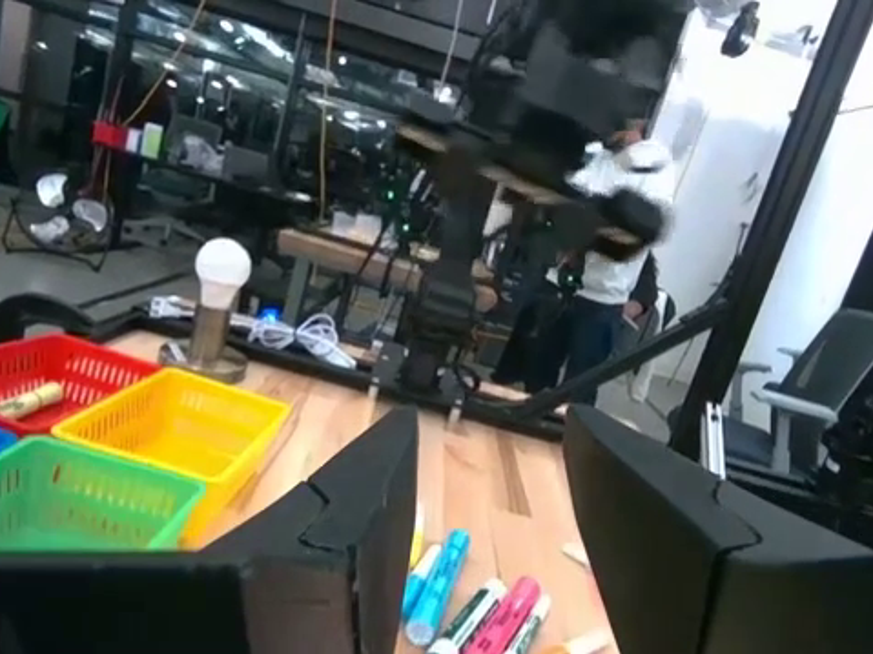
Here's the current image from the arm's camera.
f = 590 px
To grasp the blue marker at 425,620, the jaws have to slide left.
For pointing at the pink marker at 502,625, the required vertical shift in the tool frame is down.
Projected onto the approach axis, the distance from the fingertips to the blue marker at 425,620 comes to 18.2 cm.
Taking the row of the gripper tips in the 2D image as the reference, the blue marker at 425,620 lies below it.
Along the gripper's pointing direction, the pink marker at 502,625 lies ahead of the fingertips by 19.4 cm.
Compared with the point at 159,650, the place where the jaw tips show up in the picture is higher.
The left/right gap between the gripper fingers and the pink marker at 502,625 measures 2.7 cm right.
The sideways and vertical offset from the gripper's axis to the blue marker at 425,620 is 2.2 cm left and 23.3 cm down.
